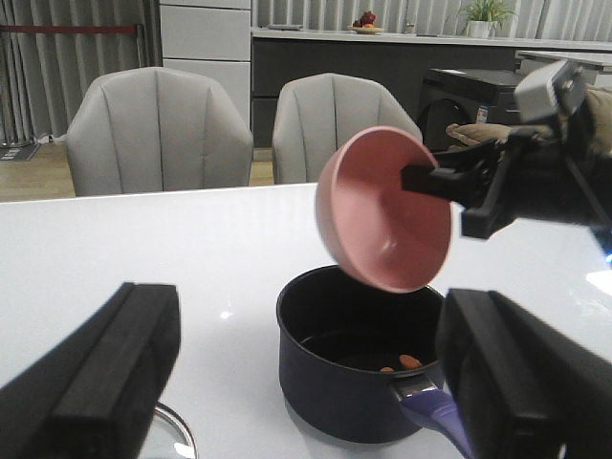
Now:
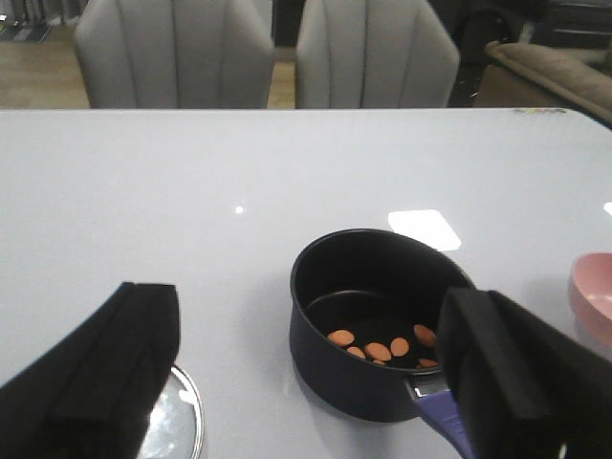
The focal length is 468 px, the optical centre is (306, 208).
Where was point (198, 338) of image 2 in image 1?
[189, 383]
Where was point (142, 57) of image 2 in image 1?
[128, 155]
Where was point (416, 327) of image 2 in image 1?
[402, 357]
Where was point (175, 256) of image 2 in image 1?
hidden
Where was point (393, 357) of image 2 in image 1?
hidden
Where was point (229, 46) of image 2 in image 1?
[210, 140]
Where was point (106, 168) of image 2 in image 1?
[96, 244]
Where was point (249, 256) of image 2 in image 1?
[236, 309]
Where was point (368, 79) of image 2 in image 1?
hidden
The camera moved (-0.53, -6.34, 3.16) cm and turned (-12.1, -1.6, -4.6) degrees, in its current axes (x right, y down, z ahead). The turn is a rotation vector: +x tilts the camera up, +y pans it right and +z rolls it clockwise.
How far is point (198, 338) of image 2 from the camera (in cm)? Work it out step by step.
In image 1: (189, 383)
Lens distortion: small
Corrected for the turn = (189, 383) rotated by (12.1, 1.6, 4.6) degrees = (199, 268)
Parallax in y = 268 - 338 = -70 px
Pixels from centre = 268 - 208 = 60 px
Depth = (focal length * move down - pixels from centre * move ahead) / parallax = (468 * (-6.34) - 60 * 3.16) / (-70) = (-2967.12 - 189.6) / (-70) = -3156.72 / (-70) = 45.1 cm
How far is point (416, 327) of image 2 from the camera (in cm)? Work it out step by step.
In image 1: (402, 357)
Lens distortion: small
Corrected for the turn = (402, 357) rotated by (12.1, 1.6, 4.6) degrees = (403, 262)
Parallax in y = 262 - 327 = -65 px
Pixels from centre = 262 - 208 = 54 px
Depth = (focal length * move down - pixels from centre * move ahead) / parallax = (468 * (-6.34) - 54 * 3.16) / (-65) = (-2967.12 - 170.64) / (-65) = -3137.76 / (-65) = 48.3 cm
